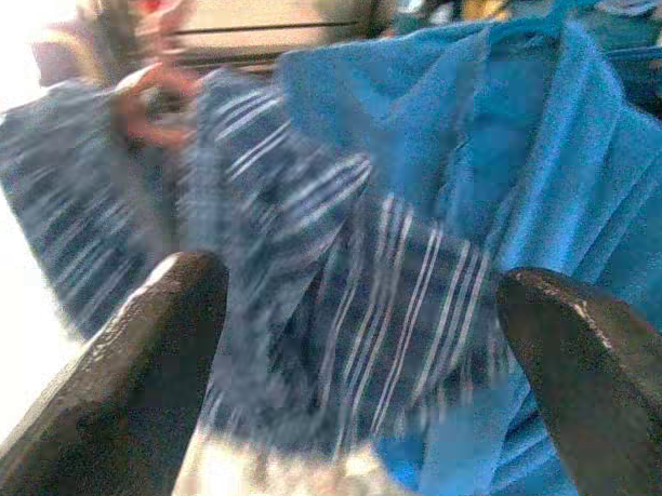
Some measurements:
the point at column 30, row 155 camera depth: 23 centimeters
nearer of the point at column 494, row 76 and the point at column 120, row 116: the point at column 120, row 116
the point at column 367, row 71 → the point at column 441, row 314 length: 19 centimeters
the point at column 200, row 186 or the point at column 367, row 71 nearer camera: the point at column 200, row 186
the point at column 149, row 374 depth value: 6 centimeters
measured depth of the point at column 441, row 314: 20 centimeters
